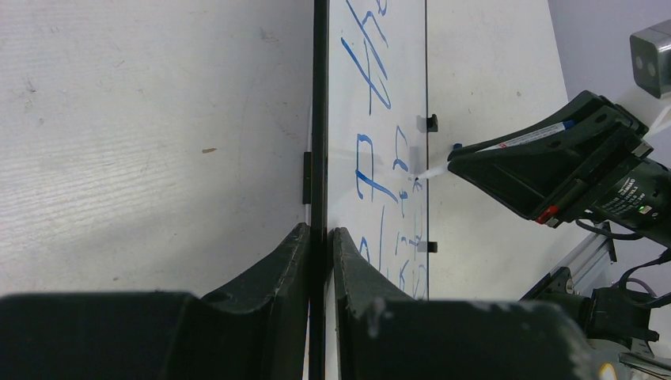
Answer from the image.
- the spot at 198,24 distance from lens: 299 mm
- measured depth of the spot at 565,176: 266 mm
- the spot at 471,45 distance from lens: 511 mm
